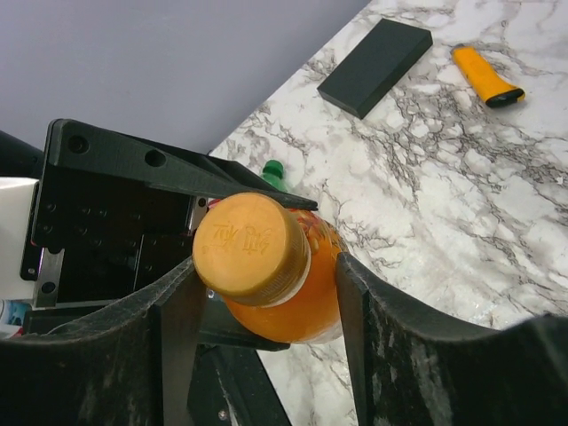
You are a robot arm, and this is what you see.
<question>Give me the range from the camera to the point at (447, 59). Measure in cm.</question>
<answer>49.9 cm</answer>
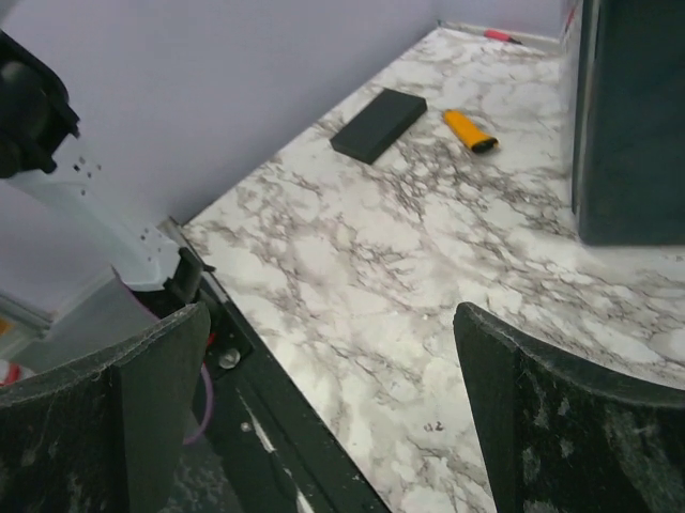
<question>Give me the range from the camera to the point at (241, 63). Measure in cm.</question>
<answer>75.2 cm</answer>
